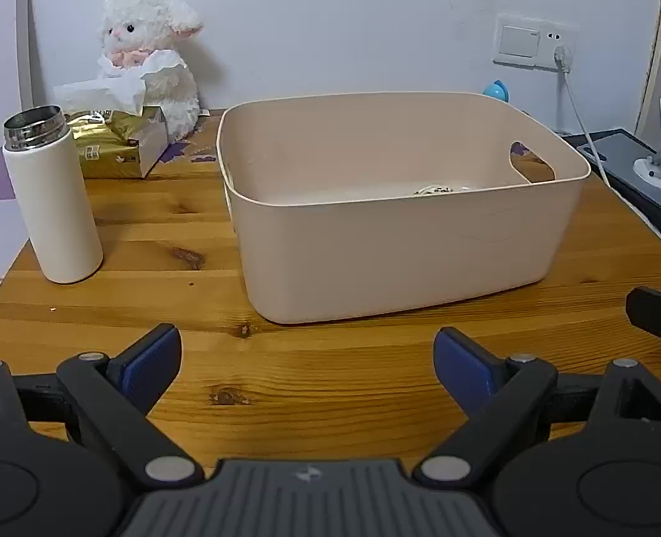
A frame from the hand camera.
Q: Give me the depth of the white flask @ (52, 193).
A: 0.336m
Q: Give me the depth of the surface at (164, 316).
A: 0.374m
Q: Give me the depth of the tissue box @ (120, 136).
A: 0.533m
Q: Give me the depth of the surface at (649, 273).
A: 0.429m
Q: Give me the depth of the counter @ (309, 376).
A: 0.334m
Q: Give me the depth of the surface at (380, 423).
A: 0.304m
